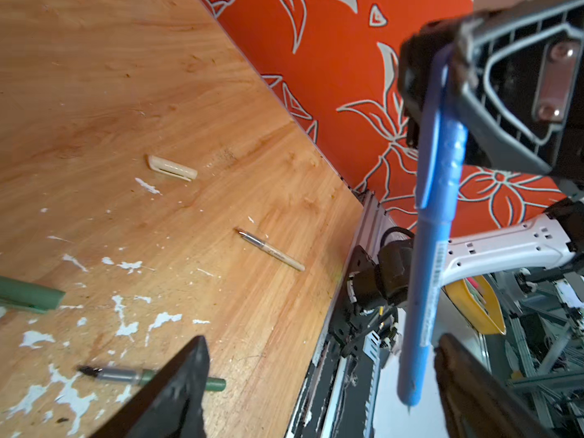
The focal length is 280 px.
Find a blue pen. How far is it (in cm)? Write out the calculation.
Pixel: (443, 133)
Edges: (419, 399), (451, 45)
Apparent size = √((451 - 419)² + (399 - 45)²) = 355 px
Physical size ≈ 12.8 cm
Depth = focal length × physical size / apparent size = 280 × 12.8 / 355 = 10.1 cm
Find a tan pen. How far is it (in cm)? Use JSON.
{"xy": [245, 234], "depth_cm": 38.6}
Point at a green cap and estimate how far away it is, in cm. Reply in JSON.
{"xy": [3, 287], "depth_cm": 20.4}
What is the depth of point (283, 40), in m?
0.66
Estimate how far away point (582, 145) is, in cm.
11.5
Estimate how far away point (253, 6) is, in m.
0.65
